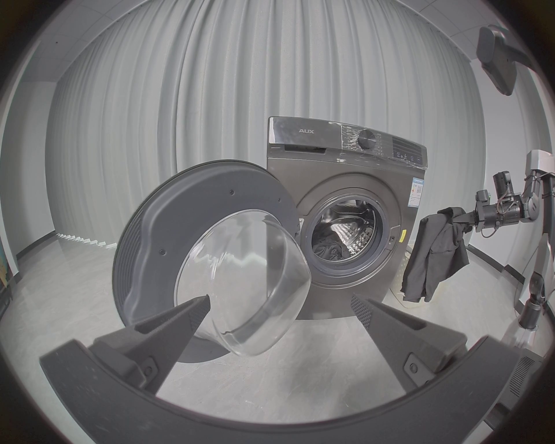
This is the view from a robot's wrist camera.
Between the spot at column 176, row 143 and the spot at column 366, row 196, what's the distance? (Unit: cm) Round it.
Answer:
113 centimetres
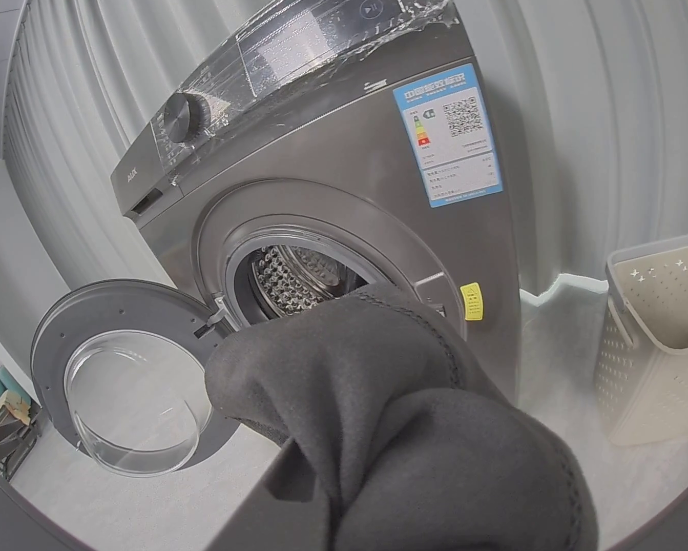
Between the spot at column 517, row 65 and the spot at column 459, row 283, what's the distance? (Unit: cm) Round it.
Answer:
62 centimetres
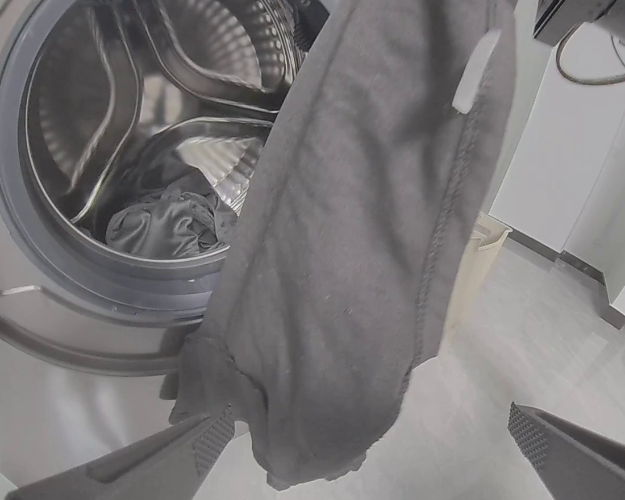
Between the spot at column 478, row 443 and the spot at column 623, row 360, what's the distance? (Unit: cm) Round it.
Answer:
110 centimetres
